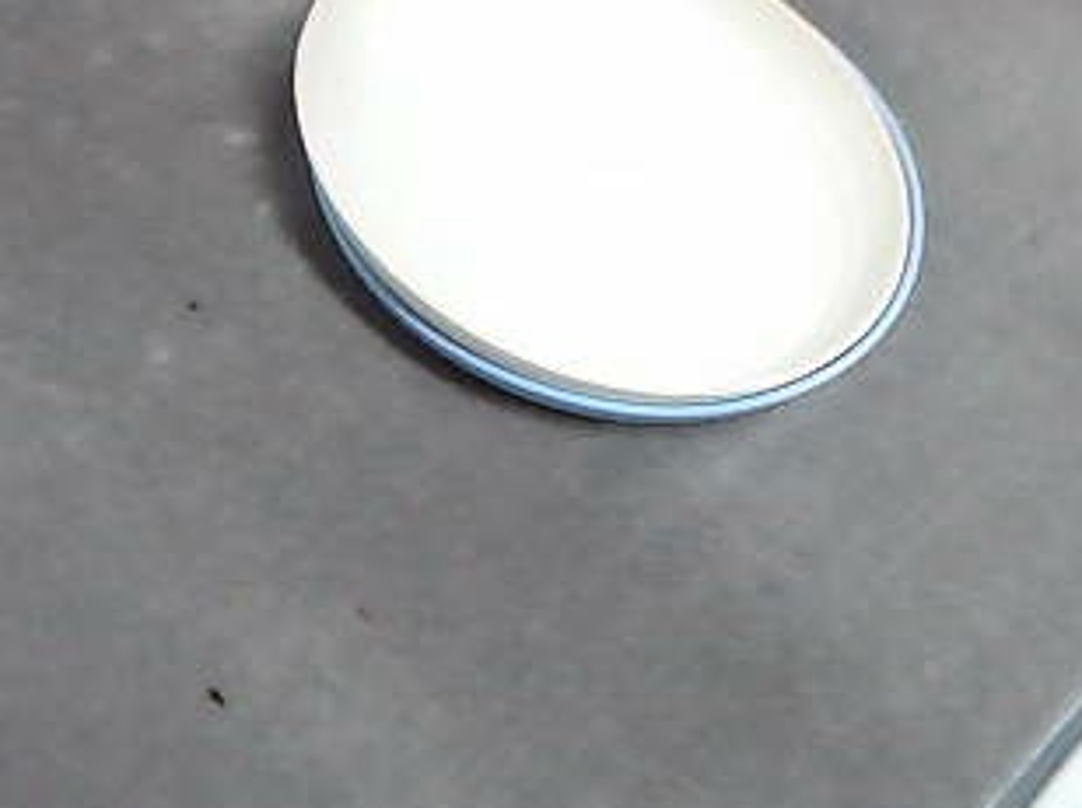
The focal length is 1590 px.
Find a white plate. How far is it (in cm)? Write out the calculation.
Pixel: (607, 155)
Endpoints: (301, 21), (896, 318)
Apparent size = sqrt((896 - 301)**2 + (318 - 21)**2) = 665 px
Actual size ~ 20.6 cm
Depth = focal length * actual size / apparent size = 1590 * 20.6 / 665 = 49.3 cm
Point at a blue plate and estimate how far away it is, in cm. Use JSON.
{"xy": [621, 414], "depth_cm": 45.8}
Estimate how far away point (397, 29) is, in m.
0.518
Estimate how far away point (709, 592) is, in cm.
44.6
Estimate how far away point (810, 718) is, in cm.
42.8
